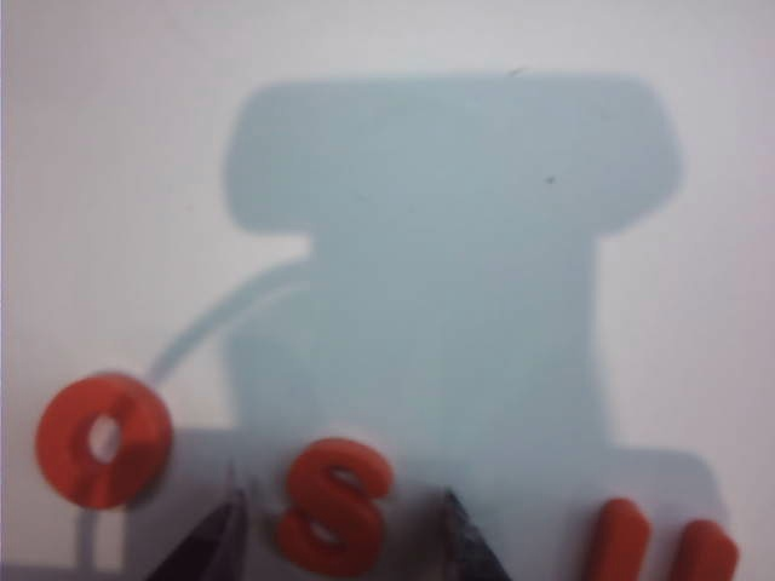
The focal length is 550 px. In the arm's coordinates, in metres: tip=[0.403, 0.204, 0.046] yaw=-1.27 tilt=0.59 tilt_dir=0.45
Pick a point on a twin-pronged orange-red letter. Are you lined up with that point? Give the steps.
Twin-pronged orange-red letter: at (619, 544)
Spot straight below the gripper: (347, 495)
Offset right in the image ≈ 0.048 m
Offset up in the image ≈ -0.007 m
Image right, in the arm's axes = (cos(yaw), sin(yaw)) = (cos(-1.27), sin(-1.27)) = (0.296, -0.955)
Image up, in the arm's axes = (-sin(yaw), cos(yaw)) = (0.955, 0.296)
Move = offset right × image right + offset up × image up = 0.048 × (0.296, -0.955) + (-0.007) × (0.955, 0.296) = (0.008, -0.048) m
Target = tip + move = (0.403, 0.204) + (0.008, -0.048) = (0.411, 0.156) m
Length of the move = √(0.008² + (-0.048)²) = 0.049 m
Lined up (within 0.02 m)? 0.049 ≥ 0.02, so no
